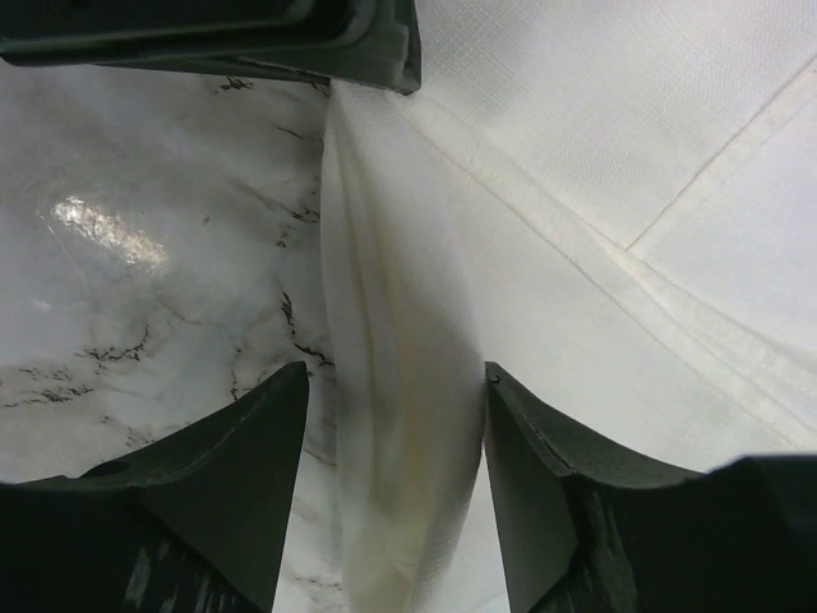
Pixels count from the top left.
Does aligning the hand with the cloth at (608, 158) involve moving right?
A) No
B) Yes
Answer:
B)
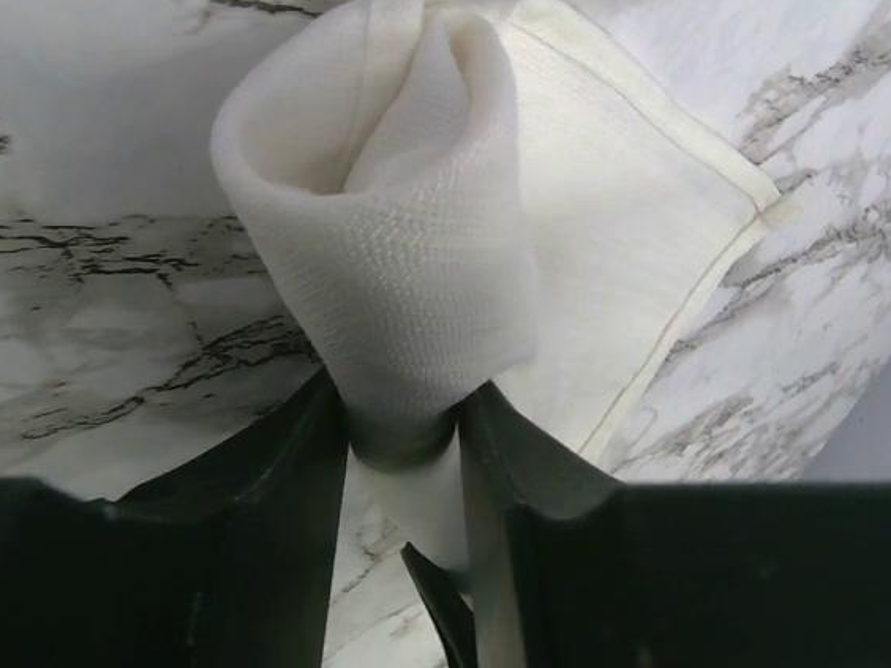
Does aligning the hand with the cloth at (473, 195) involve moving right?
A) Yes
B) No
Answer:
A)
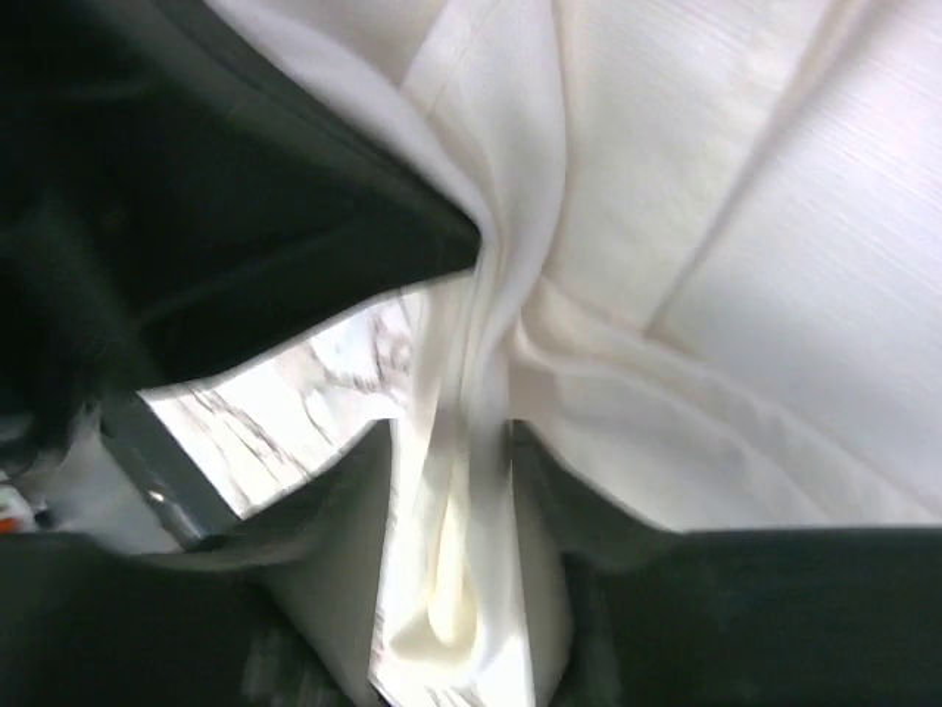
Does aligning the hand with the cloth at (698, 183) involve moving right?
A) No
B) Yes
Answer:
B)
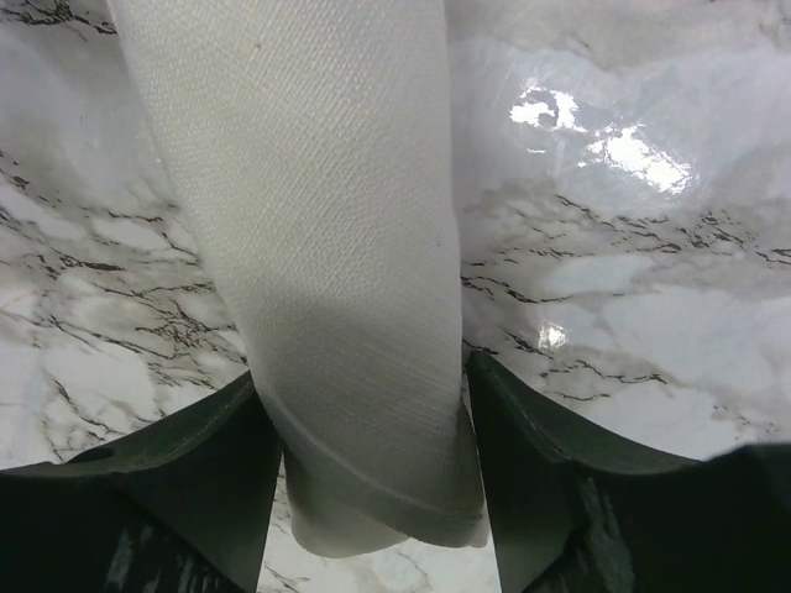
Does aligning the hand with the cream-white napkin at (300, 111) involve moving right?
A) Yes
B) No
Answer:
B)
